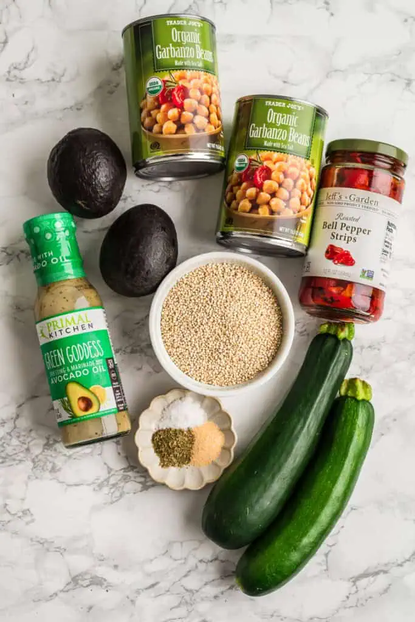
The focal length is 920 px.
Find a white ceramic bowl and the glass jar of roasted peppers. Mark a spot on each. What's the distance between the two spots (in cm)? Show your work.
White ceramic bowl: at (188, 268), depth ≈ 70.0 cm
Glass jar of roasted peppers: at (354, 231), depth ≈ 67.4 cm
Offset in the image plane ≈ 12.5 cm
Depth offset = 70.0 - 67.4 = 2.6 cm
Straight-line distance = sqrt(offset in the image plane^2 + depth offset^2) = sqrt(12.5^2 + 2.6^2) = 12.8 cm
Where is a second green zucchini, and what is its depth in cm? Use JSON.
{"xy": [279, 446], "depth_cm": 68.9}
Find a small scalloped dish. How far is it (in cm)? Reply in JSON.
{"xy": [184, 472], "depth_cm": 71.9}
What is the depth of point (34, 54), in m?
0.73
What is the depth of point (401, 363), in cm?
74.5
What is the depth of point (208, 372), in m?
0.70
